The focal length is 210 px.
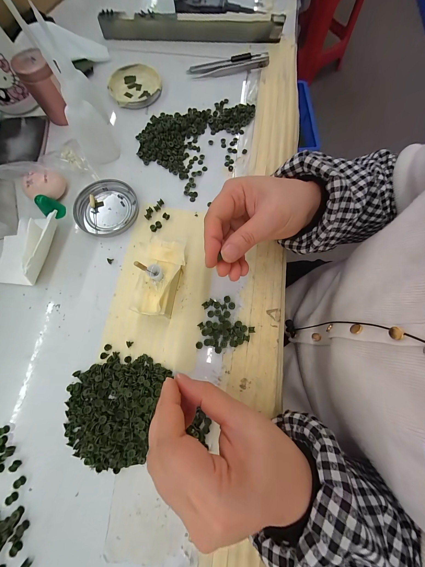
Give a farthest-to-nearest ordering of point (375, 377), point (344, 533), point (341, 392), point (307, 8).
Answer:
point (307, 8) → point (341, 392) → point (375, 377) → point (344, 533)

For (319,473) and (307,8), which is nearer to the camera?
(319,473)

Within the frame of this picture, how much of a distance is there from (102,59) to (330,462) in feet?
1.938

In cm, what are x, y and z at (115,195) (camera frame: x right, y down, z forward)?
(-12.9, -11.7, 27.8)

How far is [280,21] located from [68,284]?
0.513m

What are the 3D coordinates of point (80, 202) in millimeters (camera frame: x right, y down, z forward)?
(-170, -104, 269)

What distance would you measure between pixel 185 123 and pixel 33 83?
0.190 m

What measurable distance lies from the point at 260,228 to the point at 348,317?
137 millimetres

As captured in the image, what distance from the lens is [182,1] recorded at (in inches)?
13.54

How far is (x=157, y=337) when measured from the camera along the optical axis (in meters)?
0.234

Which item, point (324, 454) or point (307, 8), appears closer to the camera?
point (324, 454)

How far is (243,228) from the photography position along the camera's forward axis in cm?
17.7

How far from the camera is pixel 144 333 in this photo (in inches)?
9.21

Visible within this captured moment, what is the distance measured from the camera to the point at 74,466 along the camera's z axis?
0.201 m

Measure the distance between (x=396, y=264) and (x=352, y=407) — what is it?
0.138m

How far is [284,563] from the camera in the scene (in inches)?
5.04

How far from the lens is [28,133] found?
295 millimetres

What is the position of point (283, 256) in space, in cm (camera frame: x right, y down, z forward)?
(8.7, -3.3, 25.6)

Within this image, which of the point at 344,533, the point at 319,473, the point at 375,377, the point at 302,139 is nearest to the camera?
the point at 344,533

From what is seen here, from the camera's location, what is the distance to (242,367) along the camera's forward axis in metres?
0.226

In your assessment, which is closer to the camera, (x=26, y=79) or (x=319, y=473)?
(x=319, y=473)

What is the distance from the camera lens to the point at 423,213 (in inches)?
7.01

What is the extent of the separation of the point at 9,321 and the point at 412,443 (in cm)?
39.0
